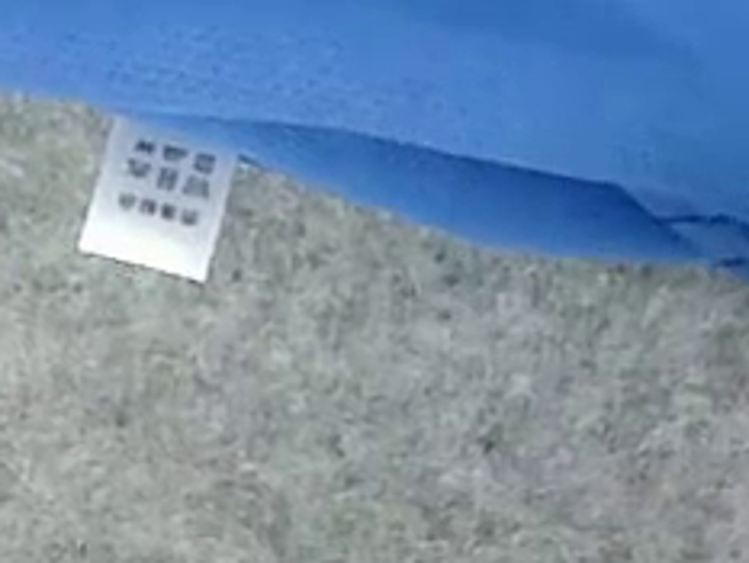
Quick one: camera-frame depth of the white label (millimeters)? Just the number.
149

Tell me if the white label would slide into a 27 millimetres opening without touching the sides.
Yep

